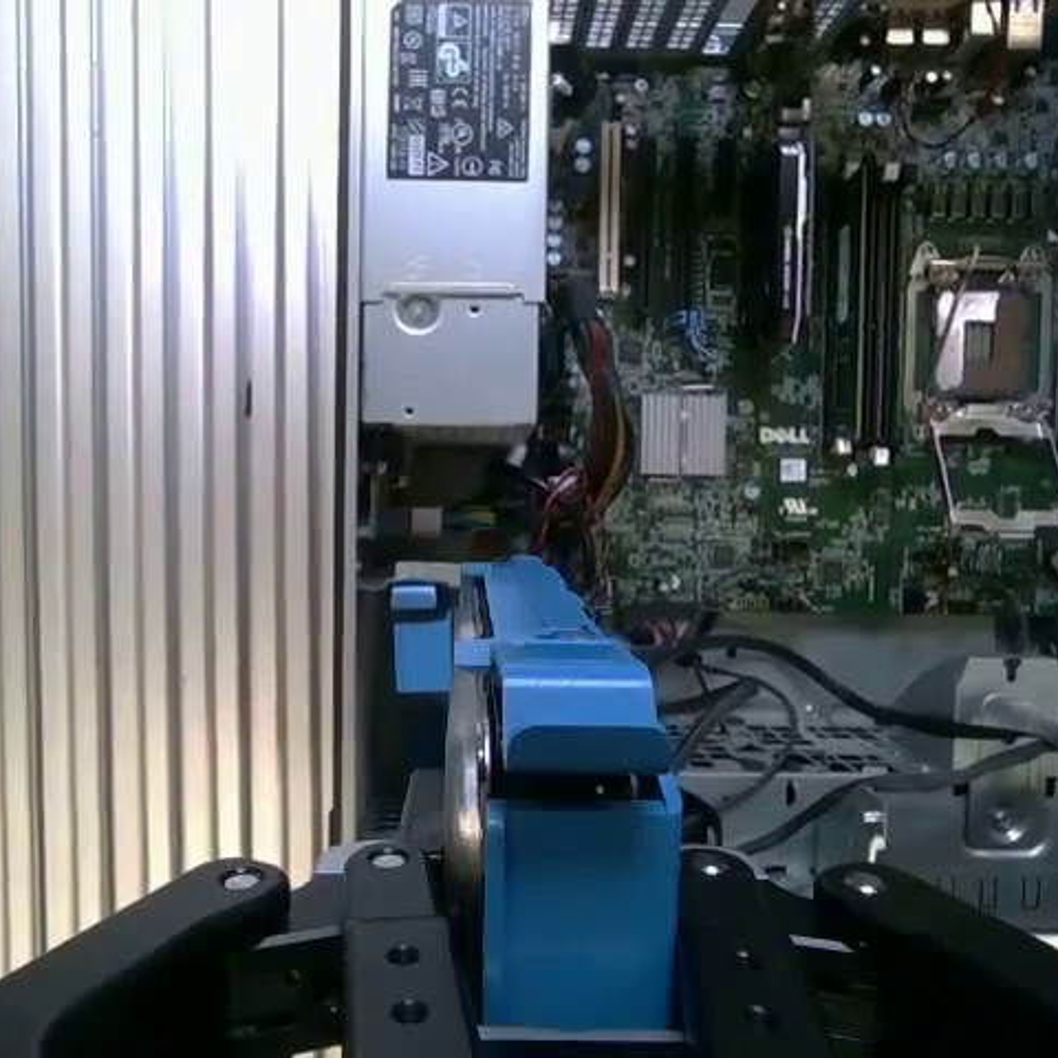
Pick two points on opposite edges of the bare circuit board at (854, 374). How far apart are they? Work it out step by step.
True size ≈ 27.9 cm
Edges: (854, 65), (854, 611)
Size in pixels = 611 - 65 = 546 px
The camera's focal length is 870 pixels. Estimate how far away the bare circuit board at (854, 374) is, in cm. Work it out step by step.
Distance = focal length * true size / size in pixels = 870 * 27.9 / 546 = 44.5 cm
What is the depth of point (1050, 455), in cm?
44.6
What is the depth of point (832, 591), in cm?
45.4
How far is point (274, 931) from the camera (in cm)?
9.6
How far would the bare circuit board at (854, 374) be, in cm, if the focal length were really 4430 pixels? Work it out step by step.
Distance = focal length * true size / size in pixels = 4430 * 27.9 / 546 = 226.4 cm
